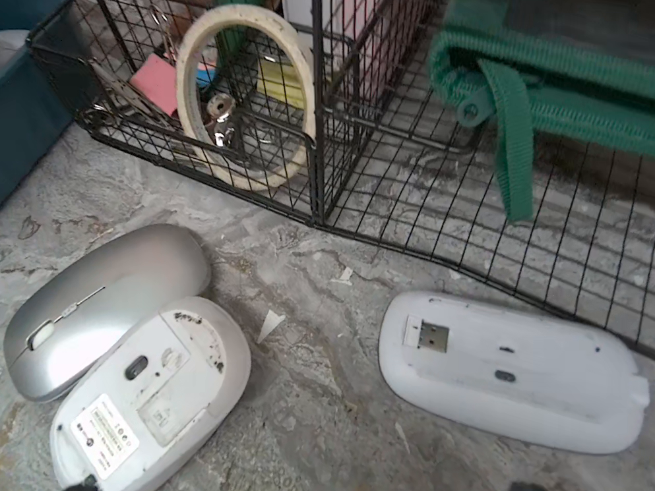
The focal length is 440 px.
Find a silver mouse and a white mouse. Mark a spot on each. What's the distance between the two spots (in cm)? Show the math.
Silver mouse: at (150, 267), depth ≈ 23.8 cm
White mouse: at (145, 407), depth ≈ 19.6 cm
Difference in the image plane ≈ 5.8 cm
Depth difference = 23.8 - 19.6 = 4.2 cm
Total distance = √(difference in the image plane² + depth difference²) = √(5.8² + 4.2²) = 7.2 cm
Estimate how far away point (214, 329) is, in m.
0.205
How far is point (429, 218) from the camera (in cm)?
26.6
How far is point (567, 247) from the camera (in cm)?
25.0
